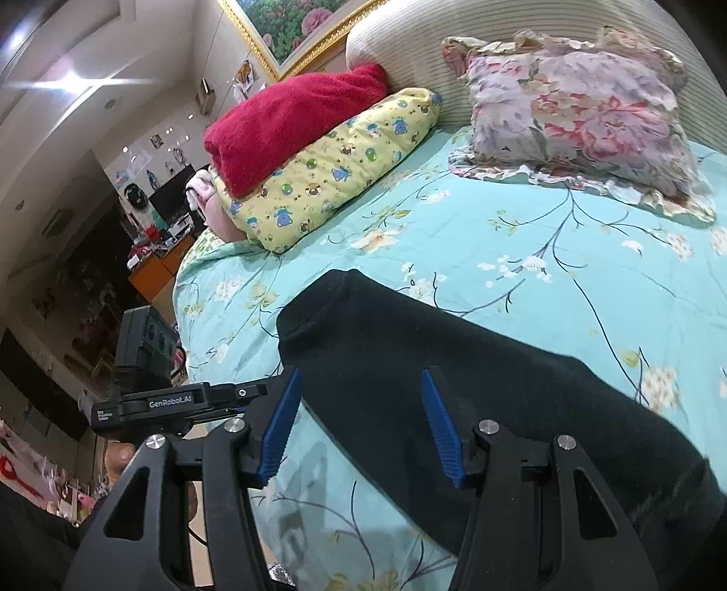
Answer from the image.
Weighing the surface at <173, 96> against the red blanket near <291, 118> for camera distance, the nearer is the red blanket near <291, 118>.
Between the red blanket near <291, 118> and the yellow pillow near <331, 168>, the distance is 13.8 centimetres.
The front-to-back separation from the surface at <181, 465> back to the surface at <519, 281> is 17.9 centimetres.
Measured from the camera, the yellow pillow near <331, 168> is 48.9 centimetres away.
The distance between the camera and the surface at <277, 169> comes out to 48.8 centimetres.
